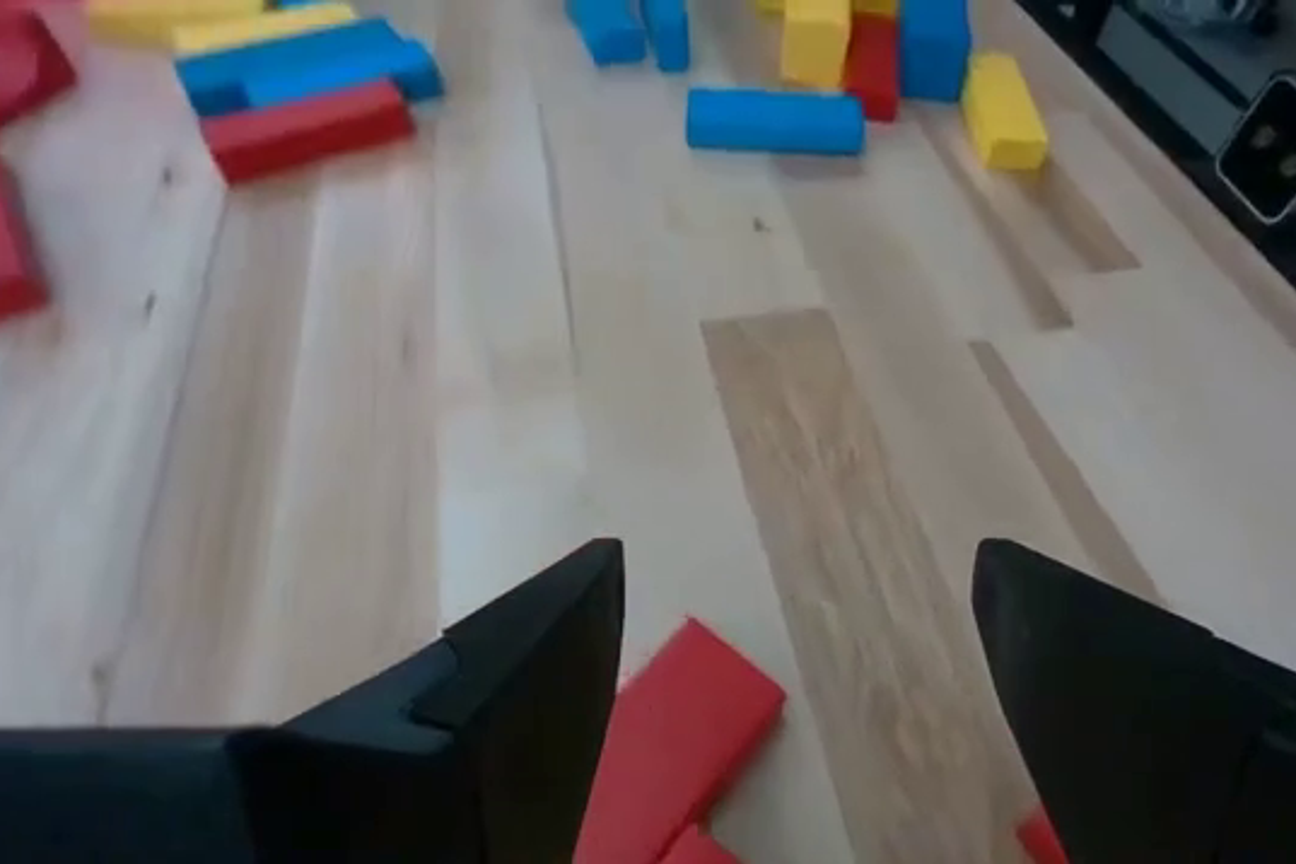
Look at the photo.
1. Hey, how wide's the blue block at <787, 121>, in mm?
25 mm
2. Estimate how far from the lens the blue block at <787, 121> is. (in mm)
328 mm
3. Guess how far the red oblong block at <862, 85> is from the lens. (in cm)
34.7 cm
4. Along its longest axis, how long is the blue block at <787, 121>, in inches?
2.9 in
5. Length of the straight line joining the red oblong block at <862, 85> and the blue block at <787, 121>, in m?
0.047 m
